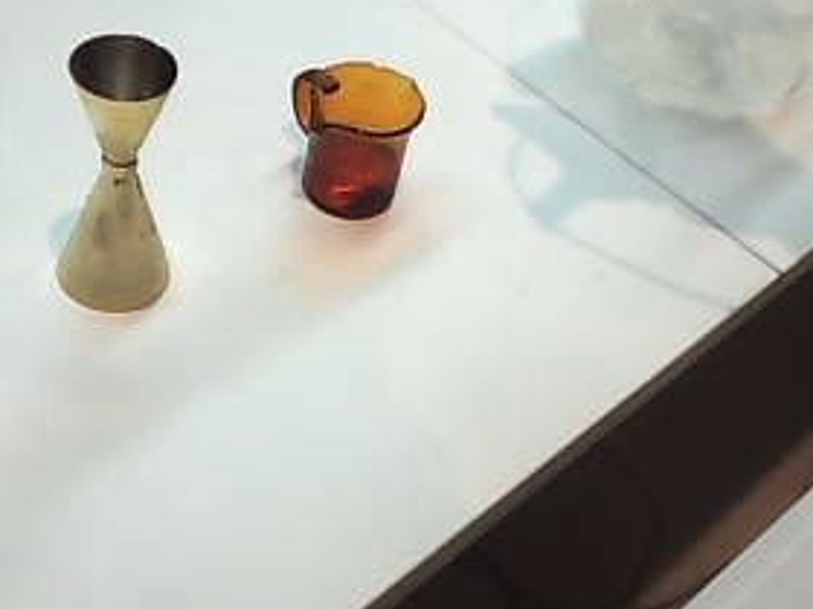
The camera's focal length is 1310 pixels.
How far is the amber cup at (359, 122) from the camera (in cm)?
68.0
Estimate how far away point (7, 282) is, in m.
0.601
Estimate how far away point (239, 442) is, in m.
0.566
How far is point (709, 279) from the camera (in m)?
0.703
